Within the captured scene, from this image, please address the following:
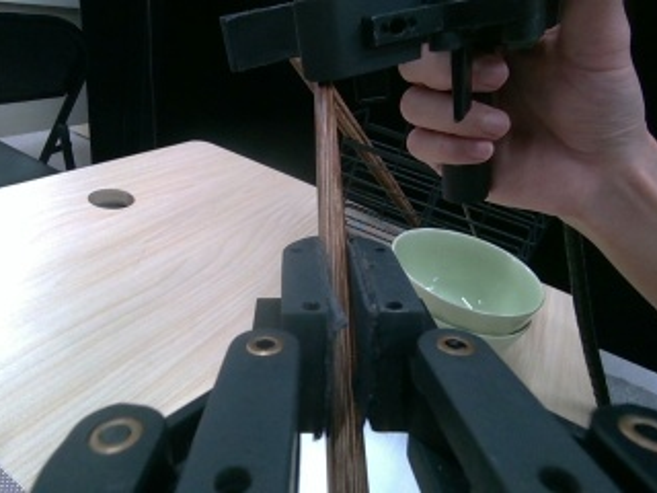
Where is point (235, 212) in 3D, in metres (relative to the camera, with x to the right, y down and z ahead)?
(-0.113, -0.041, 0.529)

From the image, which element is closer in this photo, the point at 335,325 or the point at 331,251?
the point at 335,325

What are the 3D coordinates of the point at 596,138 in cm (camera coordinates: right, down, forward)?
(12.7, -5.1, 22.1)

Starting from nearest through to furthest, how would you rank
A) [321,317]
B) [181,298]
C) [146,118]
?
[321,317] → [181,298] → [146,118]

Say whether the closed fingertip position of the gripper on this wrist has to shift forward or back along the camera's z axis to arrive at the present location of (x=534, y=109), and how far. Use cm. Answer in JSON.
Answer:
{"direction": "forward", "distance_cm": 11.8}

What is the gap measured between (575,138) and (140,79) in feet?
4.95

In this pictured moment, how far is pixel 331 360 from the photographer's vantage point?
80 mm

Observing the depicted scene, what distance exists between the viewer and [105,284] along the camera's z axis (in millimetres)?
364

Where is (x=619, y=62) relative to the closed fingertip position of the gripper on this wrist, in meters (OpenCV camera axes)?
(0.124, -0.086, 0.086)

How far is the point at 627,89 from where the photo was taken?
0.20 meters

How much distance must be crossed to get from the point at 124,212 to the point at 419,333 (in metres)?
0.46

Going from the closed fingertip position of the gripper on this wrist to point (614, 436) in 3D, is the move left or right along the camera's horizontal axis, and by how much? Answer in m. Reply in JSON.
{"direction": "right", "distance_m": 0.034}

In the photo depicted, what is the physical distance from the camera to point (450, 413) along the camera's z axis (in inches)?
2.36

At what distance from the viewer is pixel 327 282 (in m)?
0.09

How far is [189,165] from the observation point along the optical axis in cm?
61.4

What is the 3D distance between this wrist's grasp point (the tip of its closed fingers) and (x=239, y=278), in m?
0.32

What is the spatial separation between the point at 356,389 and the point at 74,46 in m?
1.01

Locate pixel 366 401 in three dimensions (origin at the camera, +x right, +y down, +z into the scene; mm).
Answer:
(7, 28, 82)

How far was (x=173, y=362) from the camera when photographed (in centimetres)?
31.3

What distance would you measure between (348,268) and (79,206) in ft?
1.48

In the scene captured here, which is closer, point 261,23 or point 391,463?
point 261,23

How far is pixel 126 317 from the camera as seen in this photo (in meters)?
0.34

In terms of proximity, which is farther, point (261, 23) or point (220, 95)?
point (220, 95)

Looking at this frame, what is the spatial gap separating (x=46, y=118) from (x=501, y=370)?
1.95 meters

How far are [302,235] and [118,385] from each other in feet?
0.93

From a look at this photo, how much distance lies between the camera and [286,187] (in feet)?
2.06

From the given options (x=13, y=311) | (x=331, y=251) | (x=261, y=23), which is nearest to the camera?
(x=331, y=251)
